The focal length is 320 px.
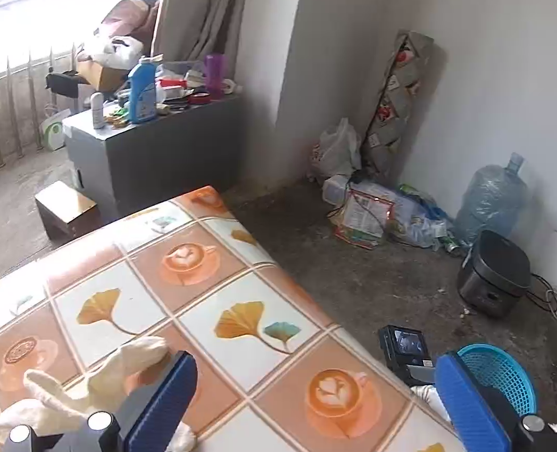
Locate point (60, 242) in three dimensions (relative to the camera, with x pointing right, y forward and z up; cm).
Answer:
(-81.0, 99.4, -3.1)

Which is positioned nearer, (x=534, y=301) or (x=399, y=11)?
(x=534, y=301)

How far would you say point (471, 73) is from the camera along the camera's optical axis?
111.6 centimetres

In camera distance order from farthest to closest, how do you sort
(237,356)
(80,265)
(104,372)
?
(80,265)
(237,356)
(104,372)

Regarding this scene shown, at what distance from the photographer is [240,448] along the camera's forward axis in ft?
0.607

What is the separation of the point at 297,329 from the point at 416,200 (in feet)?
4.182

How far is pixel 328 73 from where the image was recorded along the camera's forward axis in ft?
4.096

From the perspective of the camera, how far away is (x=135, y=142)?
853 mm

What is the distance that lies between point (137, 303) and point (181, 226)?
4.73 inches

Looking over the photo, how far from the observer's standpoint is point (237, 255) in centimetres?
34.3

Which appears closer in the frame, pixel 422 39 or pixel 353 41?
pixel 422 39

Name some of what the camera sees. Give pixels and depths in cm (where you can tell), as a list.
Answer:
- dark rice cooker (494, 272): 85.1 cm
- empty water jug (492, 197)
- blue basket (502, 376): 57.6 cm
- worktop (260, 447): 18.7 cm
- crumpled white tissue (104, 389): 18.3 cm

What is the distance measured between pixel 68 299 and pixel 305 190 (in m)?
1.229

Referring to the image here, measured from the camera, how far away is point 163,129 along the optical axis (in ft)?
3.017

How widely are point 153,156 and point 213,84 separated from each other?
1.136ft

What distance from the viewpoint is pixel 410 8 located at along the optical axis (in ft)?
3.813

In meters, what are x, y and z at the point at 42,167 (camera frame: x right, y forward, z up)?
(-1.346, 1.456, 0.383)

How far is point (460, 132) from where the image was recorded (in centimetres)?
126.0
